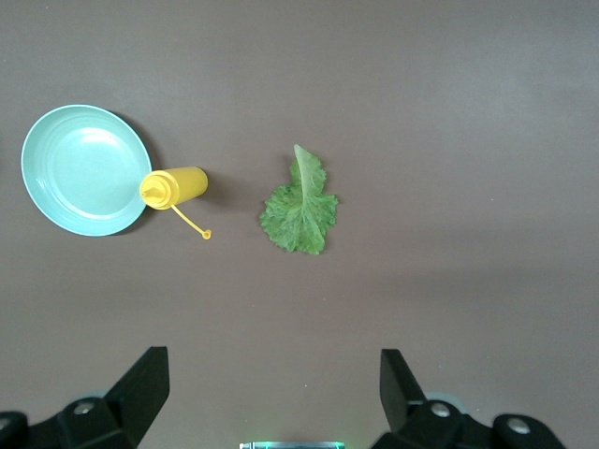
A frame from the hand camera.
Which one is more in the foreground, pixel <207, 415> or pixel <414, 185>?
pixel <414, 185>
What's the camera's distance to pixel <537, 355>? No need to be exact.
63 centimeters
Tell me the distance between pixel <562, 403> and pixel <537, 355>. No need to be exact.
11 centimeters
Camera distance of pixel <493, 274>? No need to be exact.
60 centimeters
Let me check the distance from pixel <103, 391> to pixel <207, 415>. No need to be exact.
19 centimeters
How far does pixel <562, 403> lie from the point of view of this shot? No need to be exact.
65 centimeters
